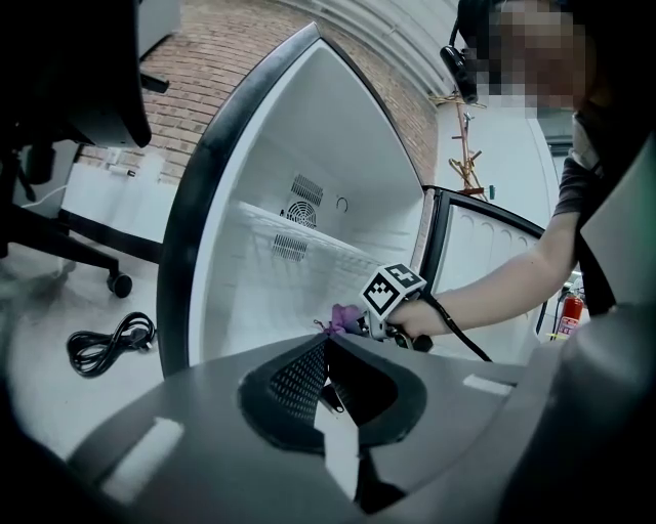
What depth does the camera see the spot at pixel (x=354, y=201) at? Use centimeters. Maybe 44.5 cm.
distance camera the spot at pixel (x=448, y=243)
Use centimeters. Roughly 29.1 cm.
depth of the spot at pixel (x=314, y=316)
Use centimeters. Close to 41.4 cm.
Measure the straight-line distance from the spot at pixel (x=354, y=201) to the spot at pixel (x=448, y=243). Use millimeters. Somewhere around 279 mm.
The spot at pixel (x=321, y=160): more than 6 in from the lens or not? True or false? True.
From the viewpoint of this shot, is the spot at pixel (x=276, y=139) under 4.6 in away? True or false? False.
